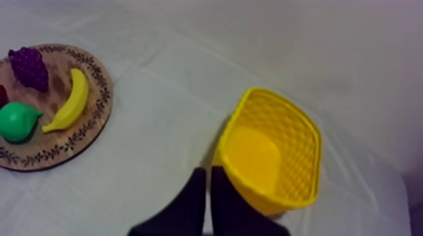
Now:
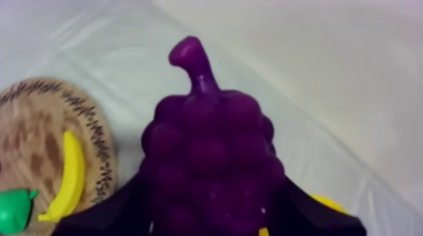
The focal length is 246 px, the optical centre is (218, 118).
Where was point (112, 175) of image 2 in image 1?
[109, 95]
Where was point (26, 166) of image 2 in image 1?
[33, 97]
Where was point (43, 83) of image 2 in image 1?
[50, 46]
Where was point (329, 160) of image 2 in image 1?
hidden
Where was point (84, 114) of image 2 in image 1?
[85, 62]
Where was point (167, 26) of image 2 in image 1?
[140, 19]
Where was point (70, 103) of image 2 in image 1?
[73, 57]
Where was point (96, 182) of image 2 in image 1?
[96, 100]
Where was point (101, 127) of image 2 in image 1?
[98, 68]
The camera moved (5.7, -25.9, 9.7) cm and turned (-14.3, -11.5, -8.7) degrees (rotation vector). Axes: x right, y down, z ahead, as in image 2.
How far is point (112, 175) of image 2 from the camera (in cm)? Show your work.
In image 1: (109, 95)
Lens distortion: too large to triangulate
Estimated depth ≈ 33.2 cm
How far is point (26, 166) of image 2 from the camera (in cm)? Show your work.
In image 1: (33, 97)
Lens distortion: too large to triangulate
Estimated depth ≈ 30.2 cm
